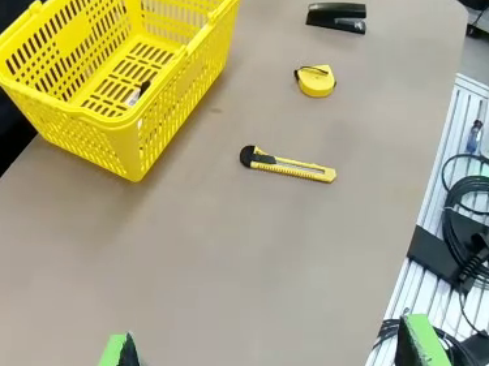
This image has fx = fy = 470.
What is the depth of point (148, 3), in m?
0.777
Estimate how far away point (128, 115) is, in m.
0.510
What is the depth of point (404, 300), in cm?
74.9
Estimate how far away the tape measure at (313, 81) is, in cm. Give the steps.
True size ~ 6.3 cm
Endpoints: (297, 81), (334, 81)
Size in the image = 334 - 297 = 37 px
Distance = focal length * true size / size in the image = 470 * 6.3 / 37 = 80.0 cm
